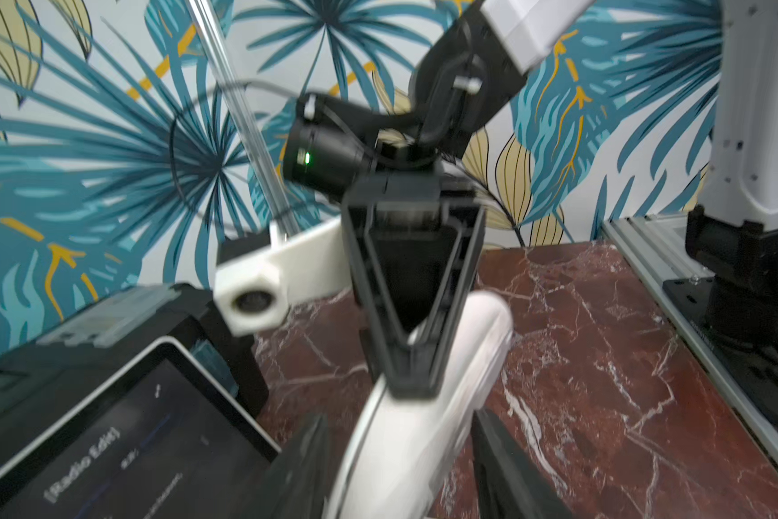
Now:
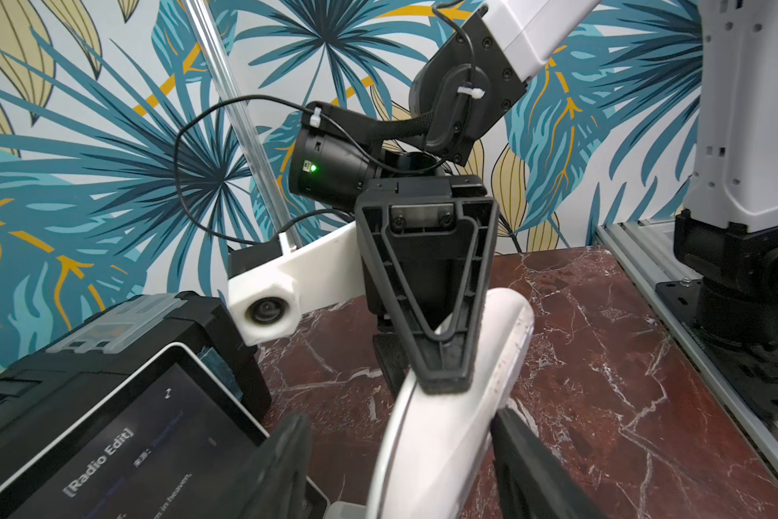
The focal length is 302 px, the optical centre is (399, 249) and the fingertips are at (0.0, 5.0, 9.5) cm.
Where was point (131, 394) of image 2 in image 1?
[120, 391]
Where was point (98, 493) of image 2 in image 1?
[81, 498]
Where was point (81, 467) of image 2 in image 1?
[64, 468]
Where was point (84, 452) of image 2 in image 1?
[67, 453]
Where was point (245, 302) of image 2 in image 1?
[231, 293]
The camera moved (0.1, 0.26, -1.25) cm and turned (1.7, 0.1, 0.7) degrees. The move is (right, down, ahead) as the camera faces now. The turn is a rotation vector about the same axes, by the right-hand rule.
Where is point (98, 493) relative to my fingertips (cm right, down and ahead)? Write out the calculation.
In image 1: (81, 498)
Lens distortion: small
With the camera's turn undone = (81, 498) rotated by (-1.7, -0.1, -0.7) degrees = (75, 518)
Shift in y = 518 - 493 = 25 px
Pixels from centre = 518 - 249 = 269 px
Depth = (focal length · move down - pixels from centre · move ahead) / shift = (302 · 0.26 - 269 · (-1.25)) / 25 = (78.52 - (-336.25)) / 25 = 414.77 / 25 = 16.6 cm
Right of the camera ≈ -16.6 cm
Down from the camera ≈ 12.6 cm
Offset = (right, down, depth) - fingertips = (-16.6, 12.6, 16.6) - (0.0, 5.0, 9.5) = (-16.6, 7.6, 7.1) cm
Between the fingers? no
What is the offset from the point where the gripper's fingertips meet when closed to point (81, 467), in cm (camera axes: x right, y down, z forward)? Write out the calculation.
In image 1: (64, 468)
Lens distortion: small
With the camera's turn undone = (64, 468) rotated by (-1.7, -0.1, -0.7) degrees = (58, 487)
Shift in x = 58 - 81 = -23 px
Pixels from centre = 58 - 399 = -341 px
Depth = (focal length · move right - pixels from centre · move ahead) / shift = (302 · 0.1 - (-341) · (-1.25)) / (-23) = (30.2 - 426.25) / (-23) = -396.05 / (-23) = 17.2 cm
Right of the camera ≈ -18.2 cm
Down from the camera ≈ 11.6 cm
Offset = (right, down, depth) - fingertips = (-18.2, 11.6, 17.2) - (0.0, 5.0, 9.5) = (-18.2, 6.6, 7.7) cm
Between the fingers? no
